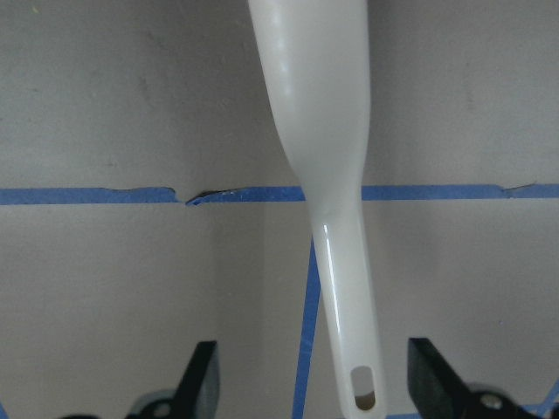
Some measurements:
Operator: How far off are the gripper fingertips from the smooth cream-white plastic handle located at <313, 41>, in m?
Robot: 0.12 m
